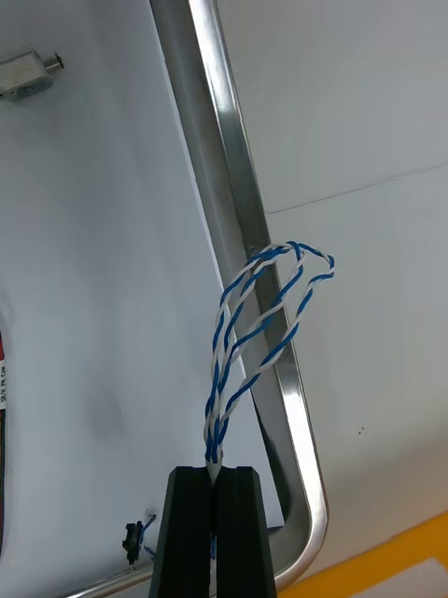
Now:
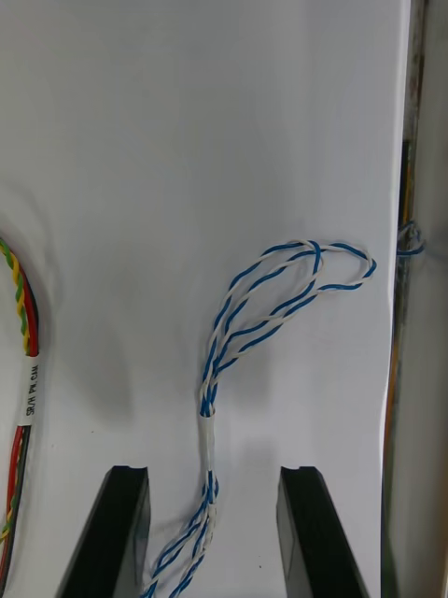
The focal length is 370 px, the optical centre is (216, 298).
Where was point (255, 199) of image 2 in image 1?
[122, 239]
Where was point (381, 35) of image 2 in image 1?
[172, 140]
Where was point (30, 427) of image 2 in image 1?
[4, 411]
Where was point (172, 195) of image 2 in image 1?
[72, 246]
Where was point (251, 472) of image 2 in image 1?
[164, 419]
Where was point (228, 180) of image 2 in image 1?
[103, 231]
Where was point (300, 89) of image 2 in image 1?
[134, 175]
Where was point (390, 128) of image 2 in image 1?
[192, 186]
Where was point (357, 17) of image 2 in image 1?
[156, 134]
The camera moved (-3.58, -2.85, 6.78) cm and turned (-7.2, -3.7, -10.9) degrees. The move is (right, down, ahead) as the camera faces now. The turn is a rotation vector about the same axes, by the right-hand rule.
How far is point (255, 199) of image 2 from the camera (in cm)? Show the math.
Match in image 1: (122, 239)
Lens distortion: small
Without the rotation = (122, 239) rotated by (7.2, 3.7, 10.9) degrees = (162, 177)
Shift in x = 162 - 255 = -93 px
Pixels from centre = 162 - 216 = -54 px
Depth = (focal length * move right - pixels from centre * move ahead) / shift = (370 * (-3.58) - (-54) * 6.78) / (-93) = (-1324.6 - (-366.12)) / (-93) = -958.48 / (-93) = 10.3 cm
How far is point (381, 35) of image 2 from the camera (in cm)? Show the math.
Match in image 1: (172, 140)
Lens distortion: too large to triangulate
Depth ~ 9.4 cm
